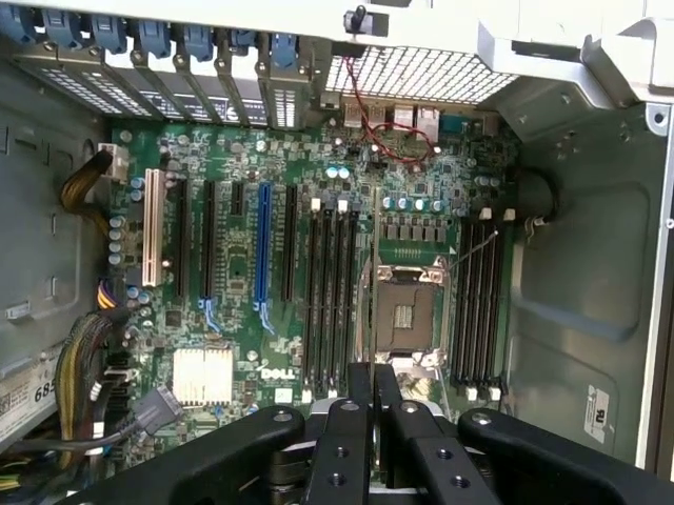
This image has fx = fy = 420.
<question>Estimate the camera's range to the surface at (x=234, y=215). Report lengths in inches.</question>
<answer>12.6 inches</answer>
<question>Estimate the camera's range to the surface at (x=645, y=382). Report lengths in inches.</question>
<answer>8.4 inches</answer>
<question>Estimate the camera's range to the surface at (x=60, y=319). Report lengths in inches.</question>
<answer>10.6 inches</answer>
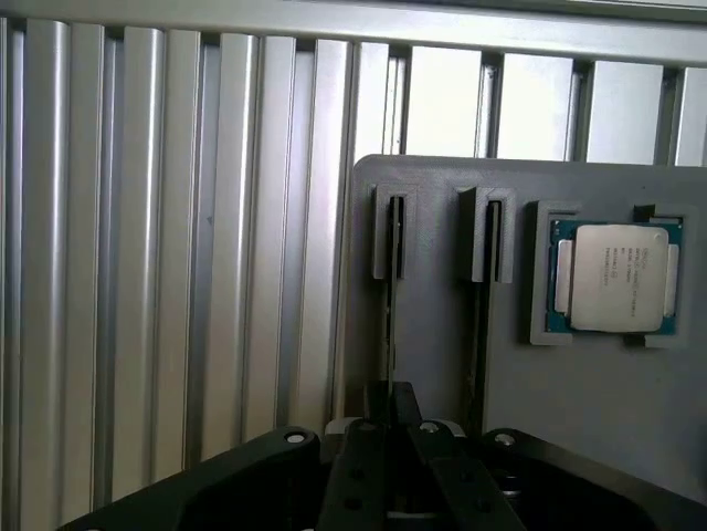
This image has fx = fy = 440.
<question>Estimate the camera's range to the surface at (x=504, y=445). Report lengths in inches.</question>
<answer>3.9 inches</answer>
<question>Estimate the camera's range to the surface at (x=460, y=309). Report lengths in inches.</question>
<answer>7.2 inches</answer>
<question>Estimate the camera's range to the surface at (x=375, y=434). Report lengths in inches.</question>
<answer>4.2 inches</answer>
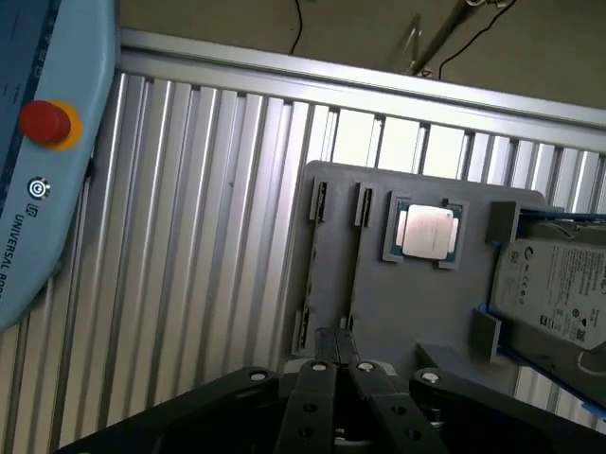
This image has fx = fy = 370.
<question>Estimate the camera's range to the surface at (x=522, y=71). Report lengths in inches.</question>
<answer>45.6 inches</answer>
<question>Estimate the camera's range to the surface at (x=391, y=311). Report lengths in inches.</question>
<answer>12.6 inches</answer>
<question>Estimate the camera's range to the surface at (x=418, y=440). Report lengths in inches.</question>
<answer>2.8 inches</answer>
